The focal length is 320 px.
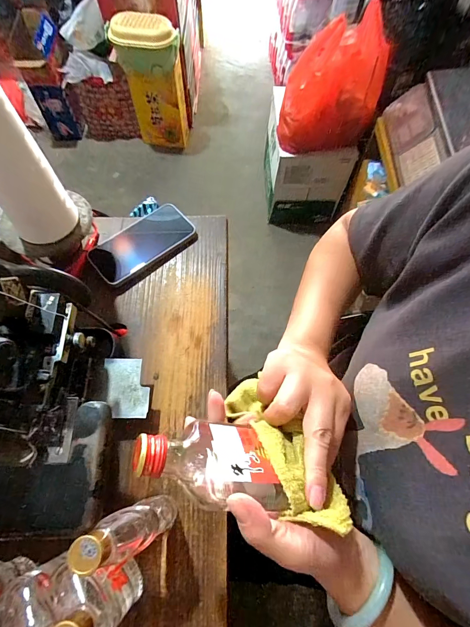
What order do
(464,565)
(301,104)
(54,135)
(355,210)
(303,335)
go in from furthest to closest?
1. (54,135)
2. (301,104)
3. (355,210)
4. (303,335)
5. (464,565)

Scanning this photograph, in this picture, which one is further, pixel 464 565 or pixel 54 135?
pixel 54 135

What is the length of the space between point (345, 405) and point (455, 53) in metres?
1.363

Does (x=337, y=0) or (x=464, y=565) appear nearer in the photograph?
(x=464, y=565)

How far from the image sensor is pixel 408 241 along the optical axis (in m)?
0.330

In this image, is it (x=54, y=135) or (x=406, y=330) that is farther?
(x=54, y=135)

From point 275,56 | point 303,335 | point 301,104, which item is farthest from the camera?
point 275,56

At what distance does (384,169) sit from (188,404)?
3.312ft

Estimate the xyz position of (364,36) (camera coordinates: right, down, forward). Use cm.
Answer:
(36.3, -77.1, 99.2)

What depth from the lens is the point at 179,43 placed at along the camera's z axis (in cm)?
133.6

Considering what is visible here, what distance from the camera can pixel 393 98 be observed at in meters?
1.112

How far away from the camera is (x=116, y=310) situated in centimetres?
44.3

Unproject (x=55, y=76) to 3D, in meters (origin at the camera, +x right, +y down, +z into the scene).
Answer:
(-0.758, -0.984, 1.433)

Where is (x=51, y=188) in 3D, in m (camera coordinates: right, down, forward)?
(-0.199, -0.133, 0.358)

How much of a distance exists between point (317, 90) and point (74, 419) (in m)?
1.135

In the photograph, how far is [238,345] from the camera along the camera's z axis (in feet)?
3.930

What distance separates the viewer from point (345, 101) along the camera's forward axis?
42.08 inches

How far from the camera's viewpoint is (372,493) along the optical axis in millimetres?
266

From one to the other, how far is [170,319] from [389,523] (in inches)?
12.87

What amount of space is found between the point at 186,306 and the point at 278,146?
967mm

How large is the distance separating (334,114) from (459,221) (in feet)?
3.301

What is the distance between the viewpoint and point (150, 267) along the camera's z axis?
47.1 cm

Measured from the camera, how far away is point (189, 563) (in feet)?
1.040
